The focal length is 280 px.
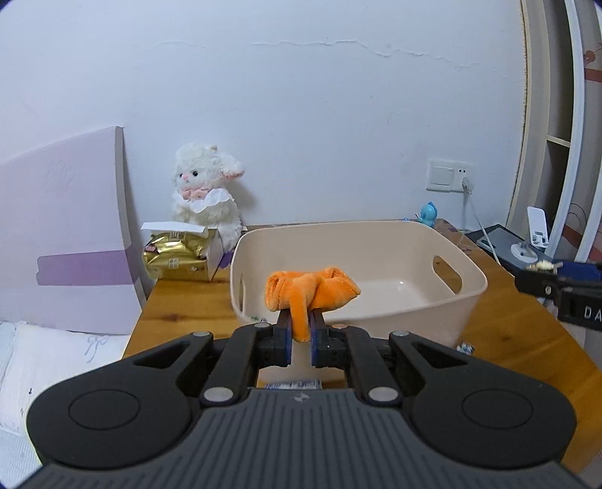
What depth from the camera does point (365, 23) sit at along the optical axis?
49.9 cm

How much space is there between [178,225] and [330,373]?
354mm

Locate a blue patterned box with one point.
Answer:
(293, 384)

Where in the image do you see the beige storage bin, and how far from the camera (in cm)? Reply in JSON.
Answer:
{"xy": [470, 301], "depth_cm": 26.6}

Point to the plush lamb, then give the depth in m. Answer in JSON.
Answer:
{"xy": [205, 196], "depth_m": 0.535}

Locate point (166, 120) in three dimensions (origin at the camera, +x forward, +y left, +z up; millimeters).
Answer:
(548, 310, 285)

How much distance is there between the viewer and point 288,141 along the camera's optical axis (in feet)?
2.028

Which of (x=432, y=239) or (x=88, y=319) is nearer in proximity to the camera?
(x=432, y=239)

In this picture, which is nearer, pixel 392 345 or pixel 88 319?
pixel 392 345

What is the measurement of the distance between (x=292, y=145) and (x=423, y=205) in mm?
403

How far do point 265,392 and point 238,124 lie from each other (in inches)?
24.44

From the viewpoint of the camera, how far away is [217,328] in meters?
0.383

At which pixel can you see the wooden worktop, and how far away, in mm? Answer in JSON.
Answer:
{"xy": [526, 349], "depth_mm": 307}

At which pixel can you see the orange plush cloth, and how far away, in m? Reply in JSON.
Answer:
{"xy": [310, 287], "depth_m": 0.142}

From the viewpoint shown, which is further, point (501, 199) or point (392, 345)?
point (501, 199)

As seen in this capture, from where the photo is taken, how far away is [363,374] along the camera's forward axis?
0.069 metres

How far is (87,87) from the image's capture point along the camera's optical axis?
1.499 ft

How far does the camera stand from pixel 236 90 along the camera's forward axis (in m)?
0.546

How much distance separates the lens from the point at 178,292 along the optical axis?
1.489ft

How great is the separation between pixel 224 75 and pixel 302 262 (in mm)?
446

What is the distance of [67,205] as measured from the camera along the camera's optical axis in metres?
0.511

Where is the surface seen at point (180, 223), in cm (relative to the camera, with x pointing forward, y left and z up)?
(46.7, 21.6, 3.7)
